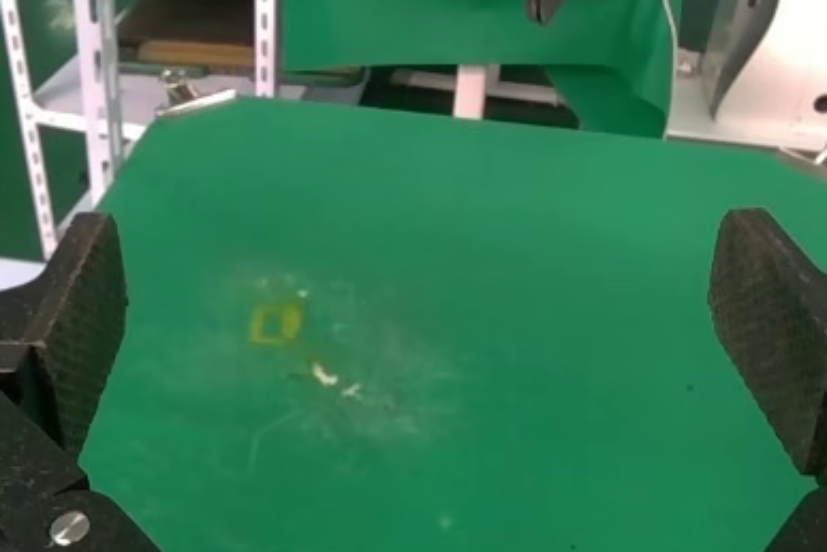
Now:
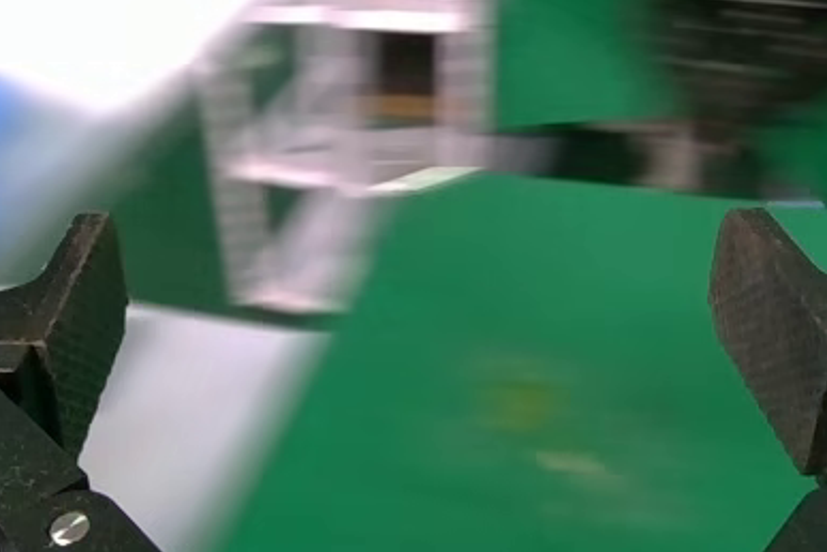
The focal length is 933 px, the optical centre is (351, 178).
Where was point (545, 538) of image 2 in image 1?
[298, 451]
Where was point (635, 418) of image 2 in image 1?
[398, 330]
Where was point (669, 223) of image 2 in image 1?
[445, 145]
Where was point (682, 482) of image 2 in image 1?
[440, 390]
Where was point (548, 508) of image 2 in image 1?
[302, 422]
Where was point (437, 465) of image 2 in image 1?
[188, 385]
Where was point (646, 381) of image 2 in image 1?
[411, 295]
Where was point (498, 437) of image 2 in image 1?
[256, 354]
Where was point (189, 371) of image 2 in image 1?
out of view
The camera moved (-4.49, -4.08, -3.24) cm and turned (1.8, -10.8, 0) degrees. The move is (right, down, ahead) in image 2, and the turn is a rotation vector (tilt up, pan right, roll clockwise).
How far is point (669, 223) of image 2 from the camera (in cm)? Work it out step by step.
Match in image 1: (445, 145)
Lens distortion: small
Corrected for the turn = (445, 145) rotated by (-1.8, 10.8, 0) degrees = (628, 174)
Shift in y = 174 - 223 = -49 px
Pixels from centre = 174 - 178 = -4 px
Depth = (focal length × move down - pixels from centre × move ahead) / shift = (933 × (-4.08) - (-4) × (-3.24)) / (-49) = (-3806.64 - 12.96) / (-49) = -3819.6 / (-49) = 78.0 cm
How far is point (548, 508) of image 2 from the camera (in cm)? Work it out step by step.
Match in image 1: (302, 422)
Lens distortion: small
Corrected for the turn = (302, 422) rotated by (-1.8, 10.8, 0) degrees = (479, 456)
Shift in x = 479 - 548 = -69 px
Pixels from centre = 479 - 351 = 128 px
Depth = (focal length × move right - pixels from centre × move ahead) / shift = (933 × (-4.49) - 128 × (-3.24)) / (-69) = (-4189.17 - (-414.72)) / (-69) = -3774.45 / (-69) = 54.7 cm
